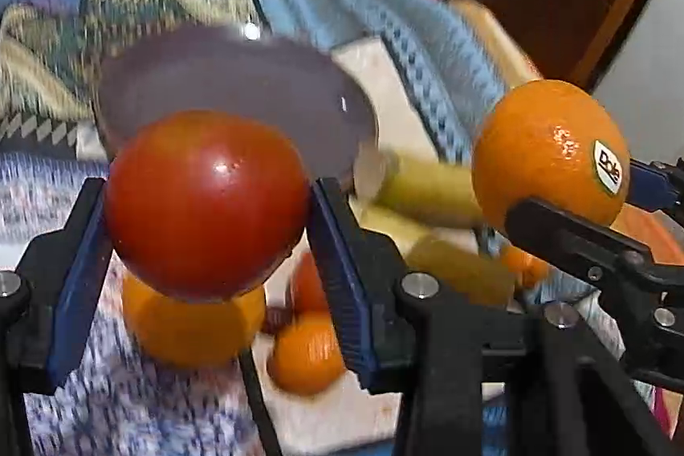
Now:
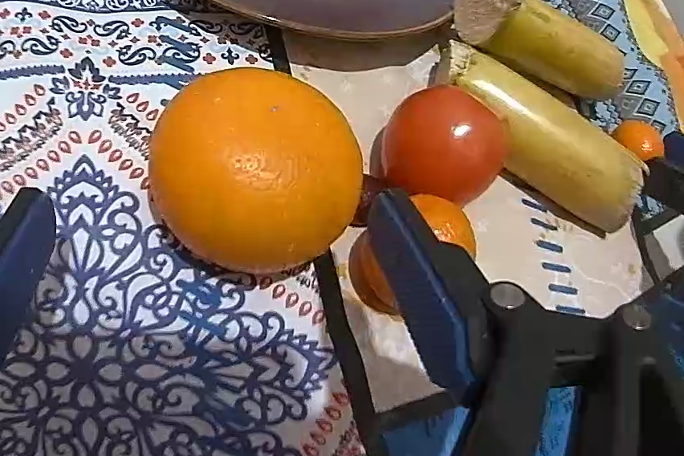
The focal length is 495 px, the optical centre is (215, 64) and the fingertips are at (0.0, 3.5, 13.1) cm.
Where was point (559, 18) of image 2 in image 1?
[445, 169]
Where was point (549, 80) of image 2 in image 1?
[438, 219]
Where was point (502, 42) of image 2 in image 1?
[389, 197]
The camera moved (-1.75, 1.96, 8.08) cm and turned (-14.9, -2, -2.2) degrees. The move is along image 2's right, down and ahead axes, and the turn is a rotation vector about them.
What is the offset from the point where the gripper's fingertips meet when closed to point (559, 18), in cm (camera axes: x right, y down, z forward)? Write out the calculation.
Match in image 1: (445, 169)
Lens distortion: too large to triangulate
Depth ≈ 18.5 cm
Right of the camera ≈ 15.7 cm
Down from the camera ≈ -2.1 cm
From the fingertips = (right, down, depth) − fingertips = (15.7, -2.1, 18.5) − (0.0, 3.5, 13.1) = (15.7, -5.6, 5.4) cm
Is that point where the fingertips would close? no
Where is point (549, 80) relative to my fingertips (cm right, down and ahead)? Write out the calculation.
Match in image 1: (438, 219)
Lens distortion: too large to triangulate
Depth ≈ 19.8 cm
Right of the camera ≈ 16.1 cm
Down from the camera ≈ 0.8 cm
From the fingertips = (right, down, depth) − fingertips = (16.1, 0.8, 19.8) − (0.0, 3.5, 13.1) = (16.1, -2.7, 6.7) cm
Is that point where the fingertips would close? no
